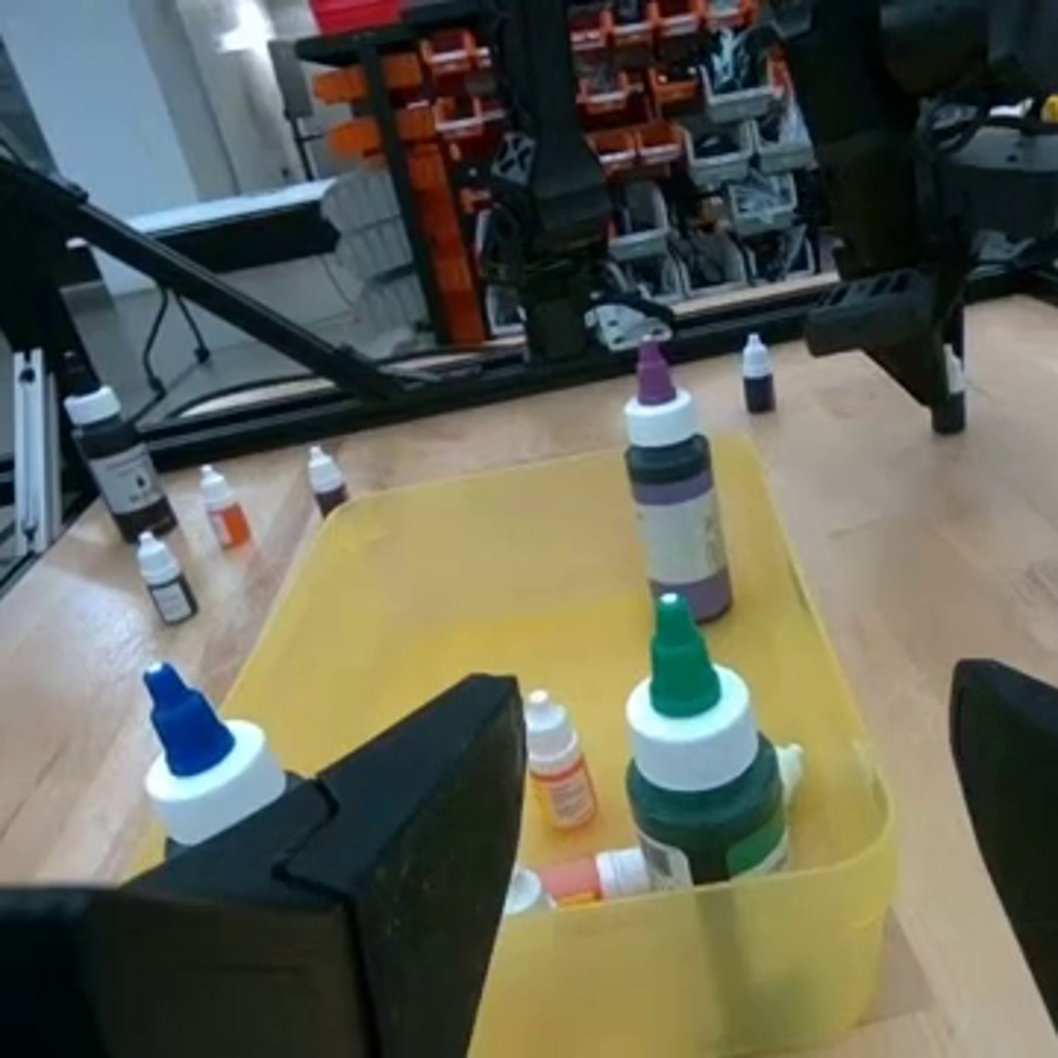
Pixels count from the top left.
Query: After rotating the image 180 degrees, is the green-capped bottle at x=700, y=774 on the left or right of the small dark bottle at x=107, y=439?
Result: Left.
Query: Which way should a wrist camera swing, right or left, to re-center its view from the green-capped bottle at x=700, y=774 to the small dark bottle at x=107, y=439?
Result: Left.
